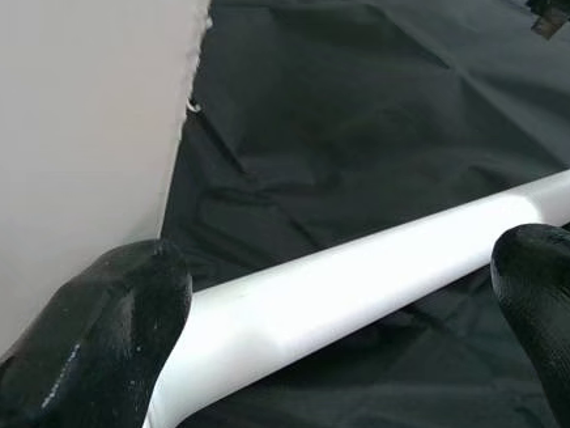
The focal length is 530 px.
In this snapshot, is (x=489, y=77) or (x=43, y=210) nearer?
(x=43, y=210)

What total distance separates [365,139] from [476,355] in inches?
4.77

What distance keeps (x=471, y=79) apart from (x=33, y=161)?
12.59 inches

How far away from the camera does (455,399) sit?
0.21 metres

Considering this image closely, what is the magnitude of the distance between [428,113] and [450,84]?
38 mm

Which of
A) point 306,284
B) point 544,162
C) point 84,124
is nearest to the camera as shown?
point 84,124

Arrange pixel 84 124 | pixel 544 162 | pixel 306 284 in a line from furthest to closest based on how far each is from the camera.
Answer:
pixel 544 162, pixel 306 284, pixel 84 124

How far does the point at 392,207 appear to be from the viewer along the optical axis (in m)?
0.26

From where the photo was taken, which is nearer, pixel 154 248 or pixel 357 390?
pixel 154 248

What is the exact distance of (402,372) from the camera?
207mm

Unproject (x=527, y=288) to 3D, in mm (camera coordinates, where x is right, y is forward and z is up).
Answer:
(41, 89, -12)

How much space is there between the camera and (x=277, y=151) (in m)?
0.26

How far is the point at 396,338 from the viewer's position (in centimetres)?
21.5

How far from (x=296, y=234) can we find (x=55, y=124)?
0.17 meters

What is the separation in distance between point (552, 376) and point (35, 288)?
84mm

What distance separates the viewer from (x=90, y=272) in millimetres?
78

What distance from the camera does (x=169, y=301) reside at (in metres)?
0.09

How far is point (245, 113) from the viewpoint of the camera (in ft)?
0.87

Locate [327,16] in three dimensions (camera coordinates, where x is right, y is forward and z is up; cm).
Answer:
(2.7, 33.3, 12.6)

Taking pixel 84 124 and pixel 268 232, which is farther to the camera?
pixel 268 232

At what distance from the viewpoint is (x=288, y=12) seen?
323 mm

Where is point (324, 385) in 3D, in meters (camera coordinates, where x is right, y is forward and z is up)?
(0.015, 0.197, -0.062)

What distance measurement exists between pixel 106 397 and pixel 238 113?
0.21m
